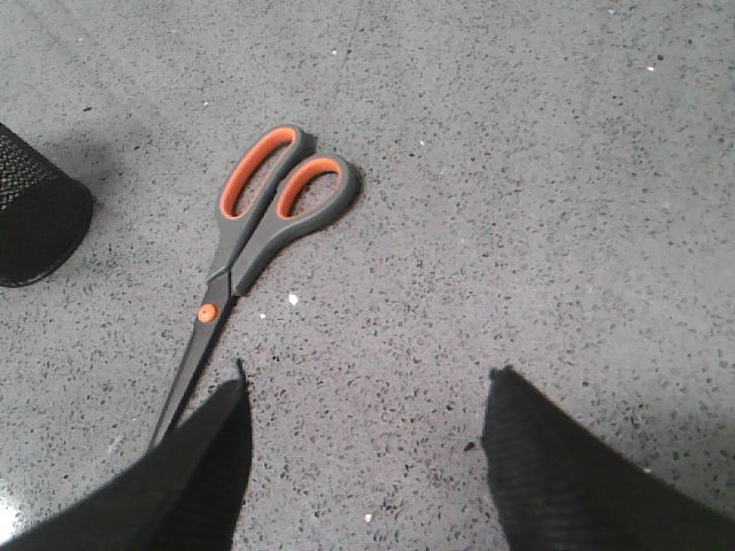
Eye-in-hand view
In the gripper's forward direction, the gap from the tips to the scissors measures 191 millimeters.
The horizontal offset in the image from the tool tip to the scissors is 61 millimeters to the left.
